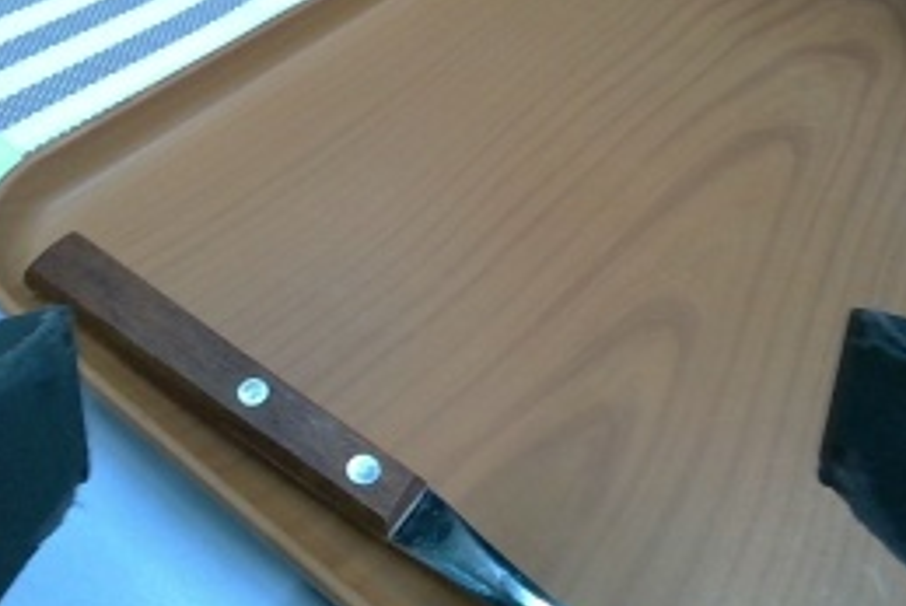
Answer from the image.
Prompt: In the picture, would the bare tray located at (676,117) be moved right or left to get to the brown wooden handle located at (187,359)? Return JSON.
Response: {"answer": "left"}

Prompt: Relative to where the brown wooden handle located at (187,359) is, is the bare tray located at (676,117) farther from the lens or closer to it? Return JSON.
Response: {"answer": "farther"}

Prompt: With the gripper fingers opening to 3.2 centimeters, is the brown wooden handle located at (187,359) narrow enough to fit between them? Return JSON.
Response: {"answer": true}

